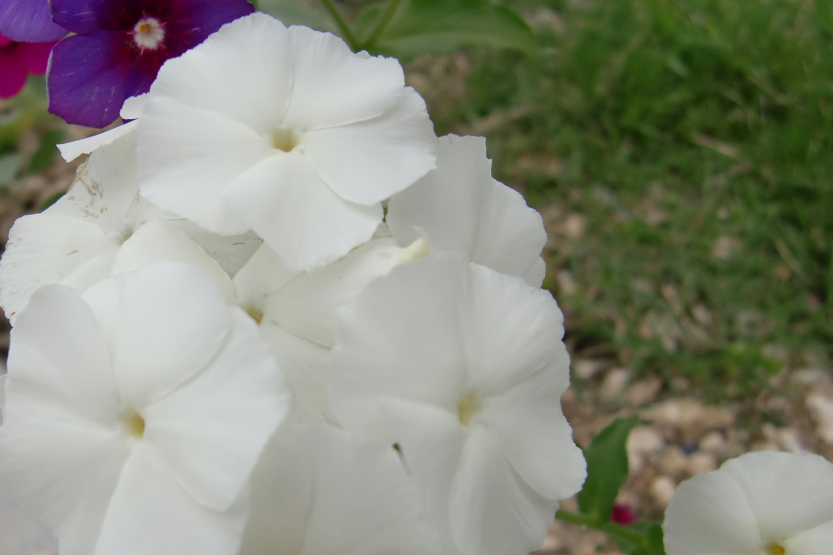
Which is closer: the green leaf at <451, 25>, the cluster of white flower at <285, 374>?
(A) the green leaf (B) the cluster of white flower

B

At what distance from the camera does the white flower at <137, 428> appear?
(A) 22.7 cm (B) 41.5 cm (C) 12.4 cm (D) 75.9 cm

C

